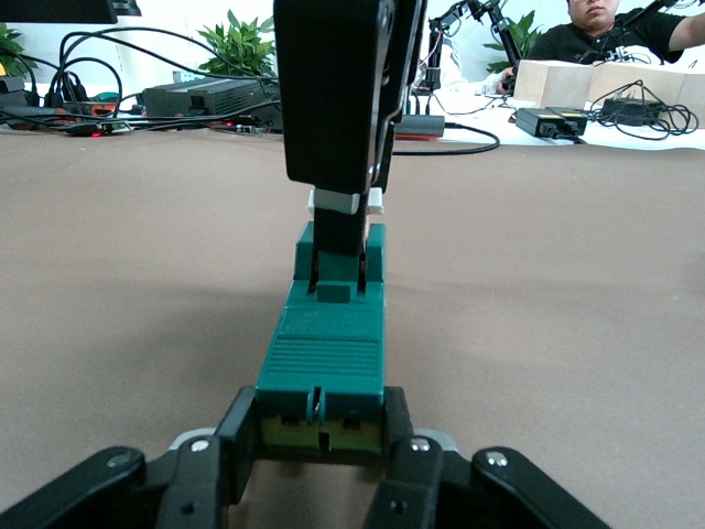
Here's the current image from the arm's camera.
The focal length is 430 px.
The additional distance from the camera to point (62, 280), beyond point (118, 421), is 93 millimeters.
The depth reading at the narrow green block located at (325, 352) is 156 millimeters.
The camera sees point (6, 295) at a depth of 243 millimeters.
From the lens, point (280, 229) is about 328 millimeters away.
